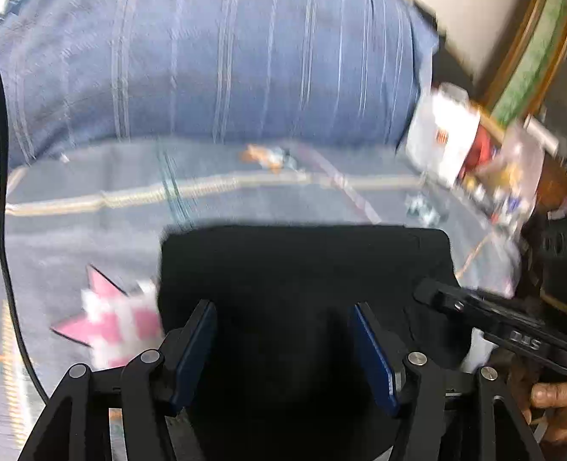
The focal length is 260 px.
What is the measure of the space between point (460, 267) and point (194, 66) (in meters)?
0.498

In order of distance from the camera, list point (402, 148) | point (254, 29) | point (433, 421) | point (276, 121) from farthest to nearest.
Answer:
point (402, 148) > point (276, 121) > point (254, 29) > point (433, 421)

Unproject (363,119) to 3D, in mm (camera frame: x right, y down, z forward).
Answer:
(182, -255, 546)

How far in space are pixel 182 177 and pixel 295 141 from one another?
0.836 feet

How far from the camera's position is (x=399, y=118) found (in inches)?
24.22

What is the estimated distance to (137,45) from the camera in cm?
24.5

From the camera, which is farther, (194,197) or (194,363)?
(194,197)

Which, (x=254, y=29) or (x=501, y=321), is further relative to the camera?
(x=254, y=29)

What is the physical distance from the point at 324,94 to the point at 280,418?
505 millimetres

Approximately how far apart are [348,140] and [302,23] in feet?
0.924

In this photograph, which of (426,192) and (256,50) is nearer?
(256,50)

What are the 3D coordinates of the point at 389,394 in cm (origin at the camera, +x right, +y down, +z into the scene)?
(3.1, 4.7, 6.2)

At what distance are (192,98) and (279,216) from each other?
231mm

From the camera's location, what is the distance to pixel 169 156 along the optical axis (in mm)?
302

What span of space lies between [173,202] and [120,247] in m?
0.074

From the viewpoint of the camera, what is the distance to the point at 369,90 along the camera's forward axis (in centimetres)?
50.9

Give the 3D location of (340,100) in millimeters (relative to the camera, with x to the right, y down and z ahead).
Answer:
(115, -266, 482)

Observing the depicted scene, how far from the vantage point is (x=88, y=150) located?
26.7cm

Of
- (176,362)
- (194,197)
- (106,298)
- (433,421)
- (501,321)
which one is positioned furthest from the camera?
(194,197)

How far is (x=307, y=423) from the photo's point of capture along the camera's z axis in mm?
104

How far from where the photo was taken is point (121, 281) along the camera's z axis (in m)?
0.164

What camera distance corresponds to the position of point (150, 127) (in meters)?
0.327

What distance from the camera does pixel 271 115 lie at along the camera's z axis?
43.0 cm
